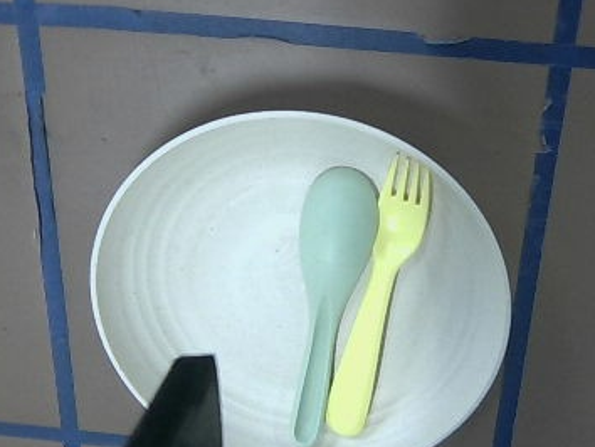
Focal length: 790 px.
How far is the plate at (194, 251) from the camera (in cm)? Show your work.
Physical size: about 19.6 cm
Edges: (131, 175), (473, 408)
Apparent size = sqrt((473 - 131)^2 + (408 - 175)^2) = 414 px
Distance from the camera = focal length * physical size / apparent size = 790 * 19.6 / 414 = 37.4 cm
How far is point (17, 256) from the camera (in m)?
0.398
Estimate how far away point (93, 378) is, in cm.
42.5
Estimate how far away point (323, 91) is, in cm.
35.9
